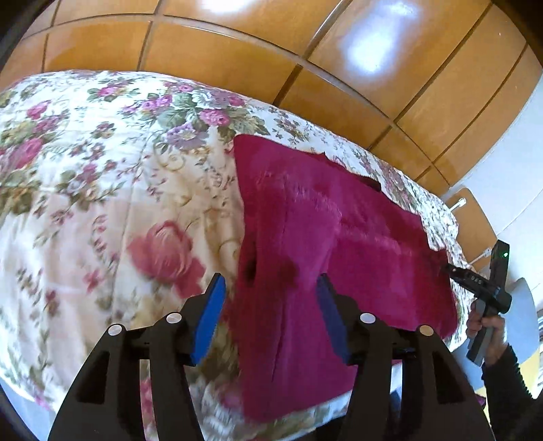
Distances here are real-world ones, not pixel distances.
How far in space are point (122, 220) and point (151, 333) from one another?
11.9cm

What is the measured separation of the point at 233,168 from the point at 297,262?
147 millimetres

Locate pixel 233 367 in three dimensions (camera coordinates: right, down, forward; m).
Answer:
(-0.027, 0.098, 0.121)

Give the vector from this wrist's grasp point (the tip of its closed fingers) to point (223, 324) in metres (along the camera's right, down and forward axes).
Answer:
(-0.035, 0.035, 0.006)

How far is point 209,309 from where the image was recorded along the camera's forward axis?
87mm

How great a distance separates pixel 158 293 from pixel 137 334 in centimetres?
6.4

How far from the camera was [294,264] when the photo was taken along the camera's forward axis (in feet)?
0.52

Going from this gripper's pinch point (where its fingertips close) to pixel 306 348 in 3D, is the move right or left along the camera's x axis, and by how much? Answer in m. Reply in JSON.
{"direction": "right", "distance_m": 0.028}

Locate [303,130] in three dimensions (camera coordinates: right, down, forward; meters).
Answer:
(0.067, -0.206, 0.409)

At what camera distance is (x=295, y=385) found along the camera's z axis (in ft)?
0.41

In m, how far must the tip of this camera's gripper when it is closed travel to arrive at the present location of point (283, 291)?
0.02

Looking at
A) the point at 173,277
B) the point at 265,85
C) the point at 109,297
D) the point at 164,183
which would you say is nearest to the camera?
the point at 109,297

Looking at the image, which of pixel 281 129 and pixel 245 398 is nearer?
pixel 245 398

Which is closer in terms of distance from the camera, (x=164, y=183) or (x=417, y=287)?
(x=164, y=183)

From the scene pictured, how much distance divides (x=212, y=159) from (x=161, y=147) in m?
0.07

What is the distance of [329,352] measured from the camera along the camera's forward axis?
15.1 centimetres

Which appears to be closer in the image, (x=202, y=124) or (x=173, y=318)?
(x=173, y=318)

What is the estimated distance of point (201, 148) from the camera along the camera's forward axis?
0.24m

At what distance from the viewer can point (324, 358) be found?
147mm

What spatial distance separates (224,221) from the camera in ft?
0.64

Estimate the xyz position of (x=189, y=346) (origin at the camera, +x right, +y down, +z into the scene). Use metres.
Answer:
(-0.030, 0.043, 0.062)

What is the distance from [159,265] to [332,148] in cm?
41.8

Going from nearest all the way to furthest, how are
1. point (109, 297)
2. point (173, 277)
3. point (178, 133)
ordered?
1. point (109, 297)
2. point (173, 277)
3. point (178, 133)

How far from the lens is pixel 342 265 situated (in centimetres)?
22.4

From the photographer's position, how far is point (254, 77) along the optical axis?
0.42 m

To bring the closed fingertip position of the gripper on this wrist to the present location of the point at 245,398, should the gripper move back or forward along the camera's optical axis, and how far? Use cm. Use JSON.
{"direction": "back", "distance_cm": 2.5}

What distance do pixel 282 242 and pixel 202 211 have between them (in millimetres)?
83
